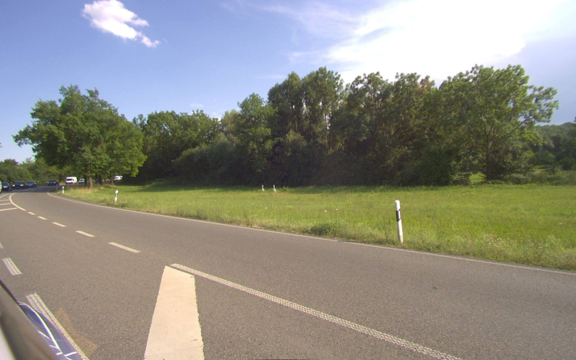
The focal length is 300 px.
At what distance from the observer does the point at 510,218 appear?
10.9 meters

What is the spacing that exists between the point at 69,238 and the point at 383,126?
39864 mm

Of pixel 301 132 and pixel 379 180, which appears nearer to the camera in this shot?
pixel 379 180

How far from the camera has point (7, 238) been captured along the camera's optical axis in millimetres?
7988

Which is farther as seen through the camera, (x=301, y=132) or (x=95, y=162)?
(x=301, y=132)

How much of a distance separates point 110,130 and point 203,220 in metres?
45.7

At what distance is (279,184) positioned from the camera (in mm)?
47615

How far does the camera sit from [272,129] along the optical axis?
49.3 meters

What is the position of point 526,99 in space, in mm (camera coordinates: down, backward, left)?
(-7914, -30670, -24875)

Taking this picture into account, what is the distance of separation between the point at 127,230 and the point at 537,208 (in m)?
18.9

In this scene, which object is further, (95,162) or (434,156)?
(95,162)

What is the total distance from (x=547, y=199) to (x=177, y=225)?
22.5 meters

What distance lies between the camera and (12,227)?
33.2 feet

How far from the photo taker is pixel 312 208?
17164 millimetres

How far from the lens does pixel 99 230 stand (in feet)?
30.2

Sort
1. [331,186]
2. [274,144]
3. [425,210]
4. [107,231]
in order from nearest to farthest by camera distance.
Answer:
[107,231], [425,210], [331,186], [274,144]

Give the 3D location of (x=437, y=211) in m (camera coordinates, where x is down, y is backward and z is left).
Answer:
(1.53, -14.34, -7.38)

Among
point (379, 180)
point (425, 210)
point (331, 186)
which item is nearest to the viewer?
point (425, 210)

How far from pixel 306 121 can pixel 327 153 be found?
6.38m

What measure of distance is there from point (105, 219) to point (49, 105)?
41110 mm

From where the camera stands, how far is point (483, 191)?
2636 cm

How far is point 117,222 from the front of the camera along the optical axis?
11.2m

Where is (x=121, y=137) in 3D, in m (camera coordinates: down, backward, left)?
(-6.54, -48.94, 26.51)
